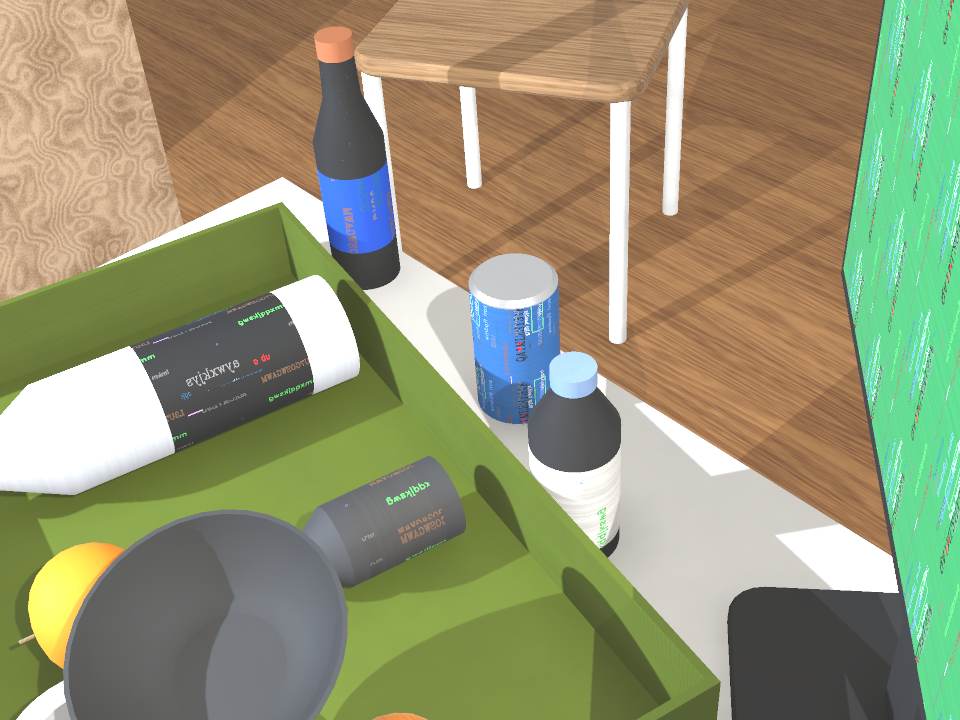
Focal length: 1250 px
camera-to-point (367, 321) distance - 991 mm.
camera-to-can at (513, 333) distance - 906 mm.
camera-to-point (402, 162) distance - 2472 mm.
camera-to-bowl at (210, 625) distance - 749 mm.
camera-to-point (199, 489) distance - 933 mm.
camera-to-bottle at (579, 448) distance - 786 mm.
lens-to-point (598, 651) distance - 800 mm.
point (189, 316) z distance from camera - 1098 mm.
